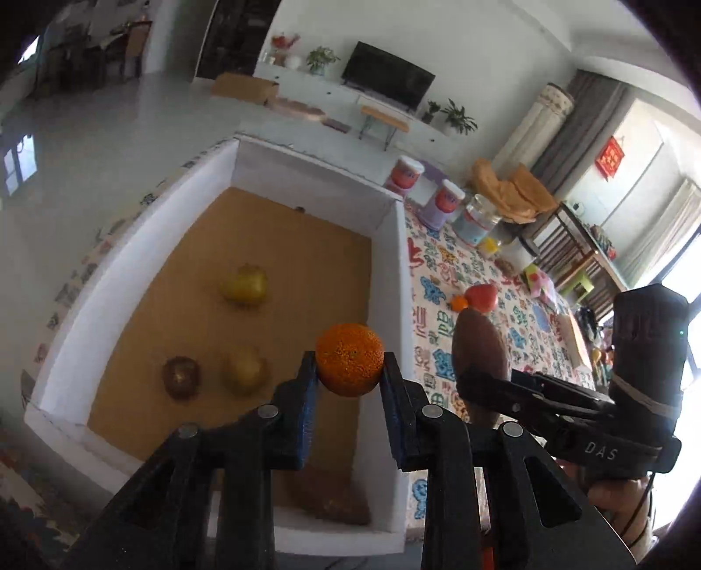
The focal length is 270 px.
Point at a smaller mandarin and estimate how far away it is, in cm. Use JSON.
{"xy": [349, 351], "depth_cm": 11.2}
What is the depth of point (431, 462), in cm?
6.7
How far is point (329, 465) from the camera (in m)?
0.245
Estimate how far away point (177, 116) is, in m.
1.597
